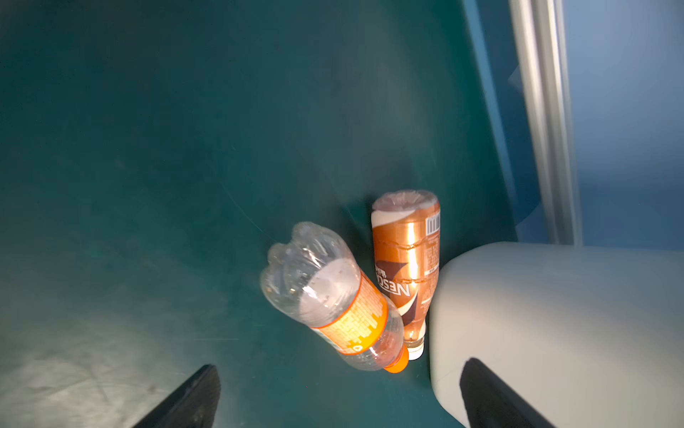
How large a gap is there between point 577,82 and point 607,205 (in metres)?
0.162

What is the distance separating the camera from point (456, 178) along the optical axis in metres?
0.315

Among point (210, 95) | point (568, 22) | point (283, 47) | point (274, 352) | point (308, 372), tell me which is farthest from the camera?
point (568, 22)

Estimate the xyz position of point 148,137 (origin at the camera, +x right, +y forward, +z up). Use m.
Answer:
(-0.111, 0.139, 0.052)

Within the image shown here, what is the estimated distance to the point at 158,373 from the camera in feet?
0.504

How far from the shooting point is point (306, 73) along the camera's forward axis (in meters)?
0.188

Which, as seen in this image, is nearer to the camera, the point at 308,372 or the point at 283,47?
the point at 283,47

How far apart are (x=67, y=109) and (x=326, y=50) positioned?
168 mm

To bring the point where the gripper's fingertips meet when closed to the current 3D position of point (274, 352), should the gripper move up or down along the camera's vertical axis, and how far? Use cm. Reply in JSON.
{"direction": "down", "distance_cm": 4.2}

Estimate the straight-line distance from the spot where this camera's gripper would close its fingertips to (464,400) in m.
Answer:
0.049

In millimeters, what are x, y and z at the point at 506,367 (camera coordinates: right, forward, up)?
(156, 221, -117)

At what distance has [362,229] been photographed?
0.772 ft

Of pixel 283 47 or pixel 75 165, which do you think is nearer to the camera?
pixel 75 165

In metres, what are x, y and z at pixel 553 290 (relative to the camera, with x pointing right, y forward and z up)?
(0.182, 0.200, -0.045)

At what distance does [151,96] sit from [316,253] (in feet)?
0.422

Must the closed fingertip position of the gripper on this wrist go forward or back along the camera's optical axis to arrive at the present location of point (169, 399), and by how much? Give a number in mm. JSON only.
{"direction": "back", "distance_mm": 21}

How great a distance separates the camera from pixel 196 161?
0.504 ft

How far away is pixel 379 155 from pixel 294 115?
93 millimetres

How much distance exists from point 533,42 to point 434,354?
32.6 cm

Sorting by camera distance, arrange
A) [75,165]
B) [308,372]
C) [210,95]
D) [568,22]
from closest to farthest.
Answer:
[75,165] → [210,95] → [308,372] → [568,22]

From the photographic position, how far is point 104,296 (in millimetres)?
136

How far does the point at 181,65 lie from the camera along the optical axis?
0.144 m

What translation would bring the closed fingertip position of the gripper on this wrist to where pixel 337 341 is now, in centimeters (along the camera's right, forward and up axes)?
(0.1, 7.2, -2.0)

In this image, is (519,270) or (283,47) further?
(519,270)

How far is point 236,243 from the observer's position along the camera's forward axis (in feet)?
0.565

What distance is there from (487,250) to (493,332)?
0.314ft

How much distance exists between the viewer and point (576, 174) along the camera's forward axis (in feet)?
1.029
